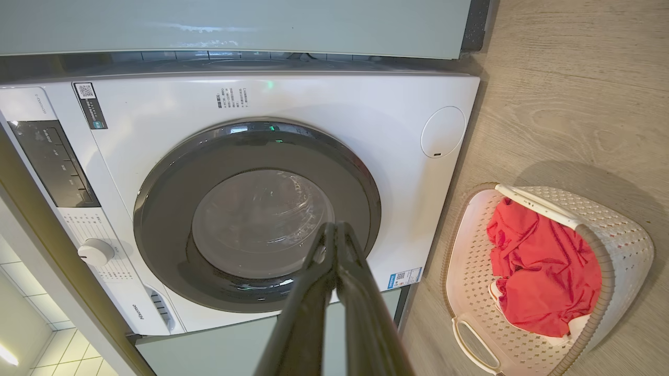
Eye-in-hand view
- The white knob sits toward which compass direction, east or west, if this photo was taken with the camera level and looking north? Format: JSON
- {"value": "west"}
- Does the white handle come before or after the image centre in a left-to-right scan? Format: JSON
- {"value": "after"}
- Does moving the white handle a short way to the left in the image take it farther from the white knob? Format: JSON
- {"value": "no"}
